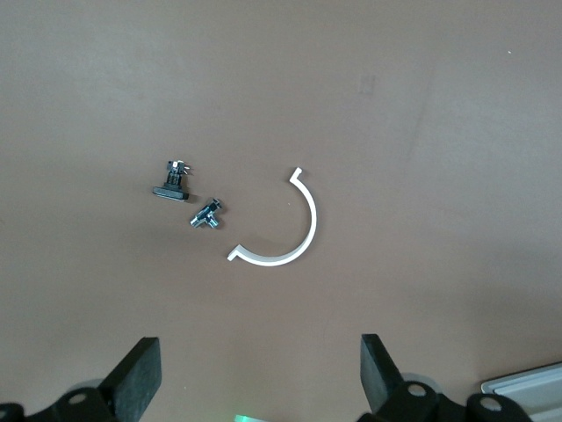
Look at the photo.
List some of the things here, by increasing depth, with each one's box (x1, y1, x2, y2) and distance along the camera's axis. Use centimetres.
small metal pipe fitting: [191, 199, 222, 229], 56.9 cm
white plastic tray: [481, 362, 562, 422], 57.3 cm
white curved plastic piece: [227, 167, 317, 266], 57.9 cm

